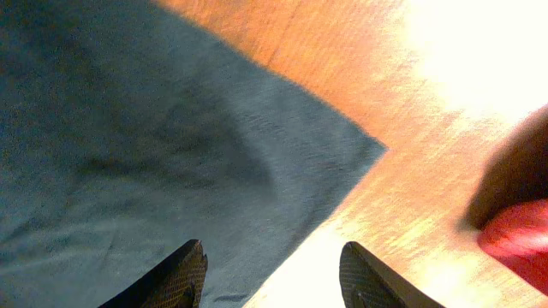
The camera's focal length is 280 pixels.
Input: What is the Euclidean distance between pixel <40, 33> and pixel <233, 99> (millimetres)?
Output: 84 mm
Input: Is pixel <366, 264> set back farther from the camera than pixel <40, 33>?
Output: Nope
Input: Of pixel <233, 99> and pixel <191, 182>, which is a longer way from the camera?
Output: Pixel <191, 182>
